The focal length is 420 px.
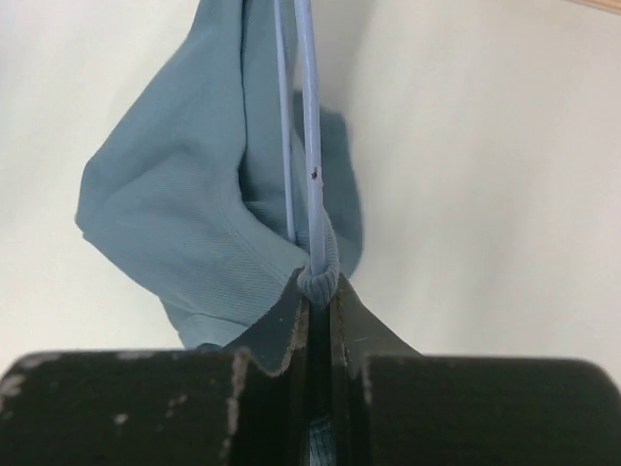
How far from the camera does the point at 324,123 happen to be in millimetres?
335

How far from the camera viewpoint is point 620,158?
0.992 feet

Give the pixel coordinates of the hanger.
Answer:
(310, 133)

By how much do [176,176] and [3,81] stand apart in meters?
0.23

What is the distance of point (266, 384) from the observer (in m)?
0.04

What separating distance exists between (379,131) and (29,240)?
31.4 cm

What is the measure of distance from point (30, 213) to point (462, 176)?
1.205ft

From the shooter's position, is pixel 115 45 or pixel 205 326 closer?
pixel 205 326

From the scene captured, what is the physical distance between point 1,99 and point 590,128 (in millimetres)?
502

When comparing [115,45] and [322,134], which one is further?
[115,45]

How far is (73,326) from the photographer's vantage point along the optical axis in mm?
353

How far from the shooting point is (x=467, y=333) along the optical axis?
308 millimetres

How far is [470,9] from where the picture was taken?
0.33 meters

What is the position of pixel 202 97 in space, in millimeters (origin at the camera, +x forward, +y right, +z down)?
(291, -75, -95)

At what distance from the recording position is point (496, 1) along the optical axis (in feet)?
1.07

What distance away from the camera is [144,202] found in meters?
0.29

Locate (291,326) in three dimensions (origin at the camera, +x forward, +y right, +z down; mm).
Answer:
(94, -4, 21)
